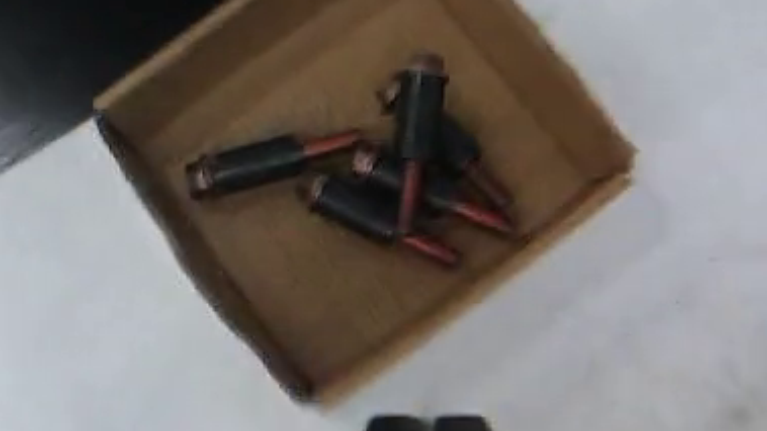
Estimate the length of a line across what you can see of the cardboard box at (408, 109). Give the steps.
Physical size ≈ 16.3 cm
Edges: (189, 273), (529, 19)
Apparent size = √((529 − 189)² + (273 − 19)²) = 424 px
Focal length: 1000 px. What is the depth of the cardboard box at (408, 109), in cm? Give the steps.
Distance = focal length × physical size / apparent size = 1000 × 16.3 / 424 = 38.4 cm
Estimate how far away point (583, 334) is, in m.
0.40
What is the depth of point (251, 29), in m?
0.40
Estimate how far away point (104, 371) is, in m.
0.40
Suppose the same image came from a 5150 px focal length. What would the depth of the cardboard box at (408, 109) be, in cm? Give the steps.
Distance = focal length × physical size / apparent size = 5150 × 16.3 / 424 = 198.0 cm
